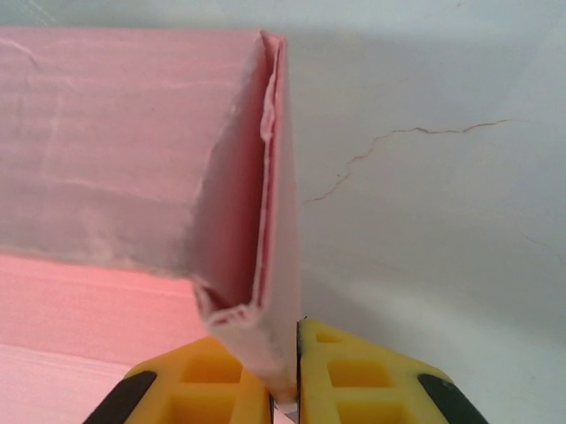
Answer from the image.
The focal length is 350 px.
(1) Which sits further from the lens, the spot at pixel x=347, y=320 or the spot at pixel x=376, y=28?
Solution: The spot at pixel x=376, y=28
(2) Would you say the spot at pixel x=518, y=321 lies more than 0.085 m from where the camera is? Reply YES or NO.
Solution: YES
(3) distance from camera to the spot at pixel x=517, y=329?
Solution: 0.165 m
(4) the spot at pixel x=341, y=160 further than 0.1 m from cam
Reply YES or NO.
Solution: YES
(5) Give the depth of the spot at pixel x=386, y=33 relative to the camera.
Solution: 0.227 m
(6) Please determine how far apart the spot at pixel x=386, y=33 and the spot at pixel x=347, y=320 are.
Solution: 0.184 m
